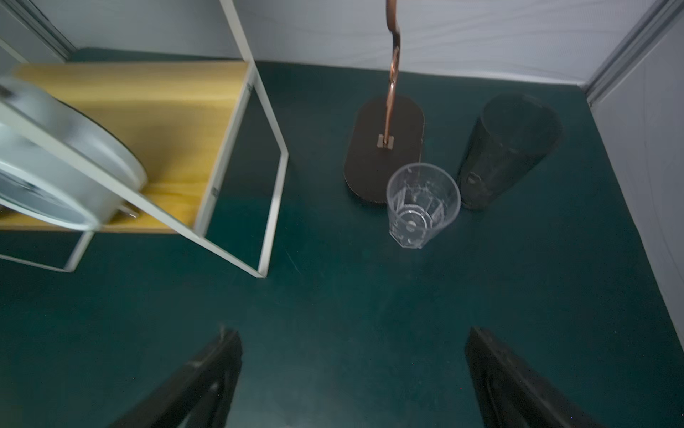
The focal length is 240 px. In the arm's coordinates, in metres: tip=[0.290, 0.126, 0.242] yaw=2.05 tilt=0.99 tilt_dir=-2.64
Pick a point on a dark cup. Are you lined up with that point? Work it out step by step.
Dark cup: at (507, 148)
Where the gripper would land if lowered straight down: (356, 358)
Offset right in the picture ≈ 0.161 m
Offset up in the picture ≈ 0.178 m
Picture right, in the arm's axes = (cos(yaw), sin(yaw)) = (cos(2.05), sin(2.05)) = (-0.461, 0.887)
Picture up, in the arm's axes = (-sin(yaw), cos(yaw)) = (-0.887, -0.461)
Move = offset right × picture right + offset up × picture up = 0.161 × (-0.461, 0.887) + 0.178 × (-0.887, -0.461) = (-0.232, 0.061) m
Goal = tip + move = (0.290, 0.126) + (-0.232, 0.061) = (0.058, 0.187) m
Distance to move = √((-0.232)² + 0.061²) = 0.240 m
Lined up (within 0.02 m)? 0.240 ≥ 0.02, so no
